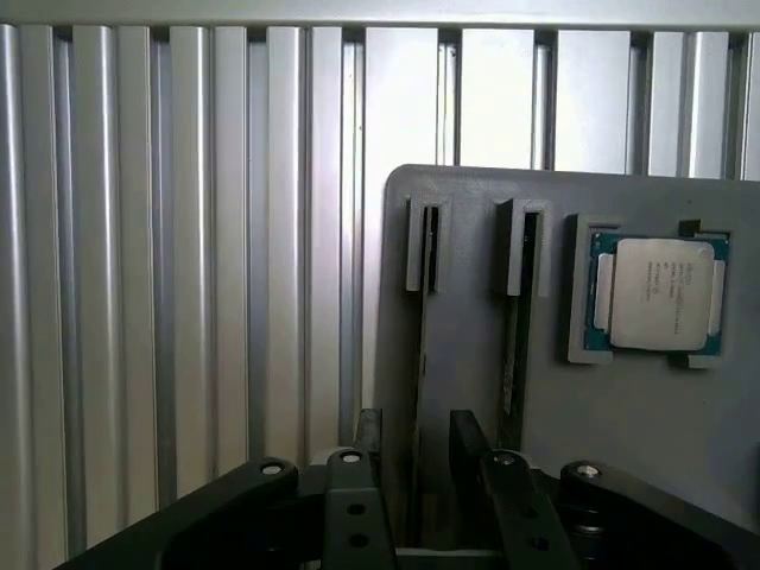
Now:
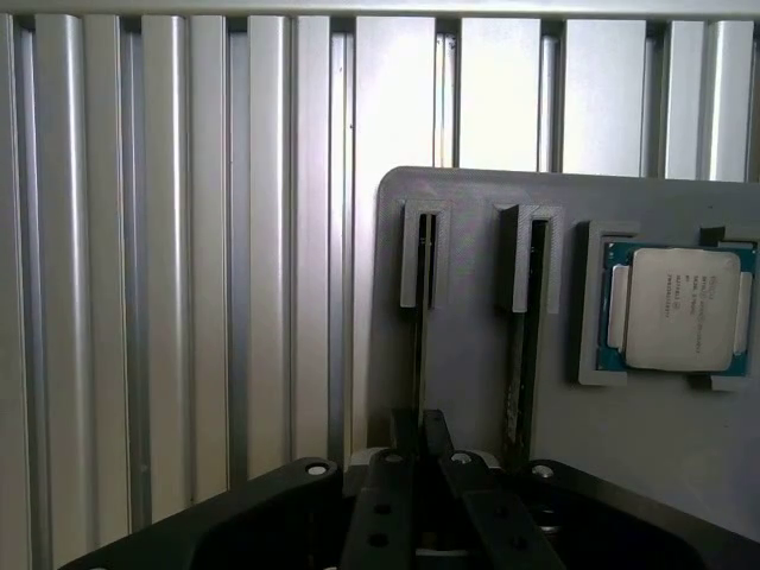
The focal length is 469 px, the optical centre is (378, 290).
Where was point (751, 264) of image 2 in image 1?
[724, 253]
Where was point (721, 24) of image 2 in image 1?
[699, 35]
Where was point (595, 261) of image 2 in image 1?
[583, 250]
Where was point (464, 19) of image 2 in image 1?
[465, 30]
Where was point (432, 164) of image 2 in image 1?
[435, 162]
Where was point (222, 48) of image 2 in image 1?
[243, 56]
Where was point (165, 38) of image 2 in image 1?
[191, 47]
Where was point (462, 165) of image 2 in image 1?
[462, 163]
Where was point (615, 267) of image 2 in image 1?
[601, 256]
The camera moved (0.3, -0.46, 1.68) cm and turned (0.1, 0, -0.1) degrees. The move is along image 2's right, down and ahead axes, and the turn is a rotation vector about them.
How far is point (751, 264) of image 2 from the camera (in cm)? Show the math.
Same point in image 1: (724, 253)
Lens distortion: small
With the camera's turn undone = (724, 253) rotated by (-0.1, 0, 0.1) degrees = (724, 254)
Disparity in x = 724 - 751 = -27 px
Pixels from centre = 724 - 378 = 346 px
Depth = (focal length * move right - pixels from centre * move ahead) / disparity = (469 * 0.3 - 346 * 1.68) / (-27) = (140.7 - 581.28) / (-27) = -440.58 / (-27) = 16.3 cm
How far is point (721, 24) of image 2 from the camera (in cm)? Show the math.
Same point in image 1: (699, 35)
Lens distortion: small
With the camera's turn undone = (699, 35) rotated by (-0.1, 0, 0.1) degrees = (699, 37)
Disparity in x = 699 - 721 = -22 px
Pixels from centre = 699 - 378 = 321 px
Depth = (focal length * move right - pixels from centre * move ahead) / disparity = (469 * 0.3 - 321 * 1.68) / (-22) = (140.7 - 539.28) / (-22) = -398.58 / (-22) = 18.1 cm
